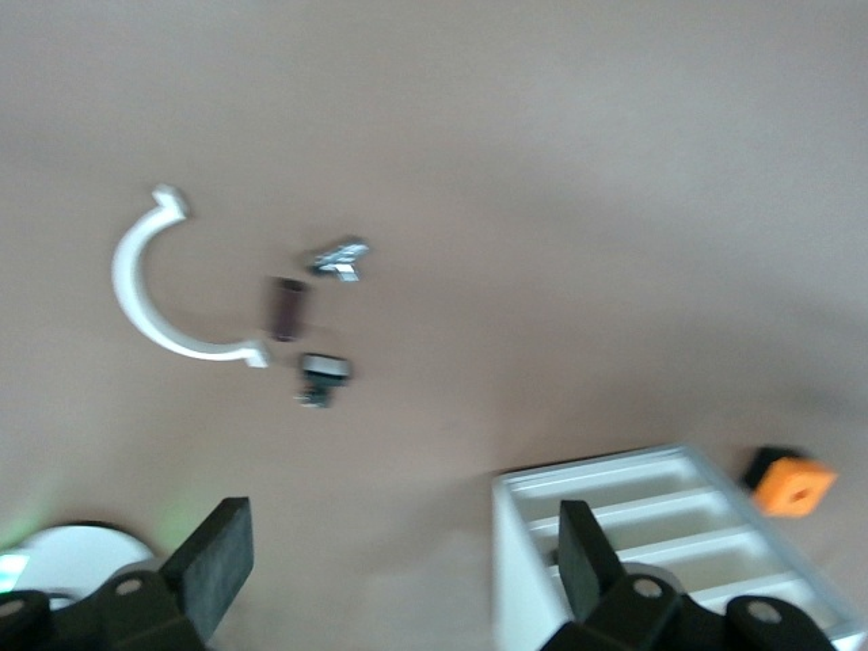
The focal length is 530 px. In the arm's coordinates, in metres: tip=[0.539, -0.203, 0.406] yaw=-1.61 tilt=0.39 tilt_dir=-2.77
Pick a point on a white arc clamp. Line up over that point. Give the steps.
White arc clamp: pixel (170, 210)
Going straight down, the gripper lands at: (359, 223)
Offset right in the picture ≈ -0.172 m
Offset up in the picture ≈ 0.027 m
Picture right, in the arm's axes = (cos(yaw), sin(yaw)) = (cos(-1.61), sin(-1.61)) = (-0.039, -0.999)
Picture up, in the arm's axes = (-sin(yaw), cos(yaw)) = (0.999, -0.039)
Move = offset right * picture right + offset up * picture up = -0.172 * (-0.039, -0.999) + 0.027 * (0.999, -0.039) = (0.034, 0.171) m
Target = tip + move = (0.539, -0.203) + (0.034, 0.171) = (0.573, -0.032) m
Distance to move = sqrt(0.034^2 + 0.171^2) = 0.174 m
Lined up before moving (within 0.02 m)? 0.174 >= 0.02, so no
